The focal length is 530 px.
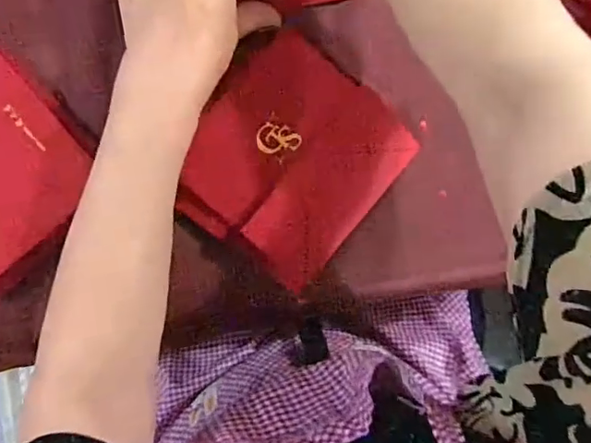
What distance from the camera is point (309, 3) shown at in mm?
402

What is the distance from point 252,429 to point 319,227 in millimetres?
158

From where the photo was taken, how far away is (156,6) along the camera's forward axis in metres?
0.336

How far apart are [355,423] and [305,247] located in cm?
13.8

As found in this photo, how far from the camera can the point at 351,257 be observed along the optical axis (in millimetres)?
424

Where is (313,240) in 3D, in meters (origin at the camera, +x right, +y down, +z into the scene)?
(0.014, 0.015, 0.421)

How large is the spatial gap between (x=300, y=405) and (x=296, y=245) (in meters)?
0.119

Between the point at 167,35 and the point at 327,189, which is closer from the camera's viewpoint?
the point at 167,35

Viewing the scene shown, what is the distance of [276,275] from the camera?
1.367ft

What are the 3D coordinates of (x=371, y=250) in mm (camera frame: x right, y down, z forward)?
(60, 23, 424)

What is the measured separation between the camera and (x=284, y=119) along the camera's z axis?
40.9cm

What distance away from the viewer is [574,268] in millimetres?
244

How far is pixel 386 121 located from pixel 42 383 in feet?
0.975

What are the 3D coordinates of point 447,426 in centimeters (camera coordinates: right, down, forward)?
(8.3, 11.2, 29.5)

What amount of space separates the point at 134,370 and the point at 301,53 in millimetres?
257

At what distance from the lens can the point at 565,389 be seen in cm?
24.2

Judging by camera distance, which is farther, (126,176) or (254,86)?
(254,86)

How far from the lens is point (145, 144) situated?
12.85 inches

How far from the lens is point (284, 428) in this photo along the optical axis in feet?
1.146

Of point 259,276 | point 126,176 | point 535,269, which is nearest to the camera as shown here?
point 535,269

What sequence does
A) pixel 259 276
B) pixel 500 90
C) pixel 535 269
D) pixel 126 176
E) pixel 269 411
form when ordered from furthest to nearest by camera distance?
pixel 259 276, pixel 269 411, pixel 126 176, pixel 500 90, pixel 535 269

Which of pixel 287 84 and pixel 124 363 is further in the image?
pixel 287 84

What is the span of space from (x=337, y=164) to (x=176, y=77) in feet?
0.478
